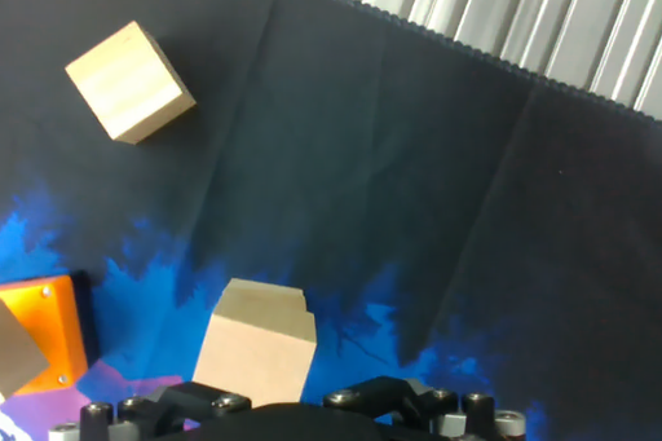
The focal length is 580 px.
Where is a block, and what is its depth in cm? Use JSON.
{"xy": [136, 96], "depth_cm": 41.8}
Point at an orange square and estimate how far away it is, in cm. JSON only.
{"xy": [39, 299], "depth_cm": 42.8}
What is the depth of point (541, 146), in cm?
47.9
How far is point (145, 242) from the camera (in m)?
0.487
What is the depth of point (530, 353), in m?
0.495
